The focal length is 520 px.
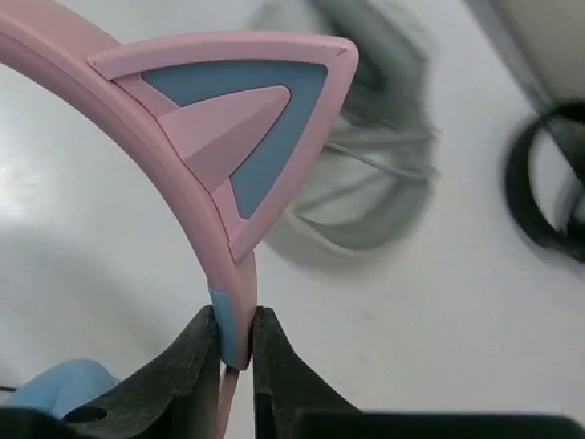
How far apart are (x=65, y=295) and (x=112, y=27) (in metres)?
0.20

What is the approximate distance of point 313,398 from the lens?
0.265 feet

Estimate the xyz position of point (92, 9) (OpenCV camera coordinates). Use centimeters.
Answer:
(-14.9, -15.5, 38.4)

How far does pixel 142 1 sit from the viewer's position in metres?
0.40

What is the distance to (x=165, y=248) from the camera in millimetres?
386

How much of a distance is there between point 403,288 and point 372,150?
0.14 meters

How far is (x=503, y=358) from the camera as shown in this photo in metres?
0.51

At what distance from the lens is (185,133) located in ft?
0.34

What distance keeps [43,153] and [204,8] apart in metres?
0.17

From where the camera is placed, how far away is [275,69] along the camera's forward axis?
10.0cm

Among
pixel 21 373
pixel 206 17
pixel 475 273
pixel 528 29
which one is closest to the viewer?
pixel 21 373

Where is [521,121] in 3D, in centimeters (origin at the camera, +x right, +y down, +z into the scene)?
(23.6, -10.0, 55.8)

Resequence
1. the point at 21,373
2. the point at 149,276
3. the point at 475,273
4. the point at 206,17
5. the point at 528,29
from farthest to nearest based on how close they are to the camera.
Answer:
the point at 528,29, the point at 475,273, the point at 206,17, the point at 149,276, the point at 21,373

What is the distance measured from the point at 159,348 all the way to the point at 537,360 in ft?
1.25

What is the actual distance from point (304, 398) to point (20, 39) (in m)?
0.08

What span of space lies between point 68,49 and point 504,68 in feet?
1.78

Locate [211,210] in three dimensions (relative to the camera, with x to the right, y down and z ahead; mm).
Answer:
(-17, -2, 110)

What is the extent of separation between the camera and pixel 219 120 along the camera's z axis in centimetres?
10.3

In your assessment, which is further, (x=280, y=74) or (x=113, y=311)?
(x=113, y=311)

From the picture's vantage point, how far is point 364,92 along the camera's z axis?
42.4 cm

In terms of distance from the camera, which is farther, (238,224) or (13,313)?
(13,313)

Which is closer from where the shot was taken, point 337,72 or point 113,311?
point 337,72

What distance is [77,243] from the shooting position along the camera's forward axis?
0.36 meters
